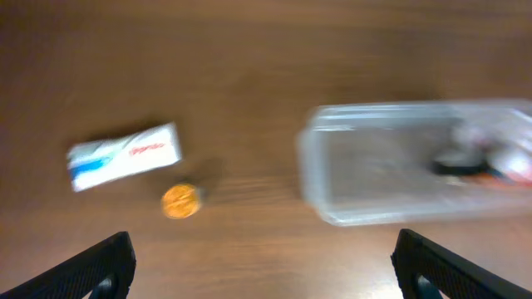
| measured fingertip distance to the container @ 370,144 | 13.9 in |
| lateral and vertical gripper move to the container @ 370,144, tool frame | 6.2 in to the right and 4.0 in down |
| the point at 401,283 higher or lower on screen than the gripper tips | lower |
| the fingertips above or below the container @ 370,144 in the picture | below |
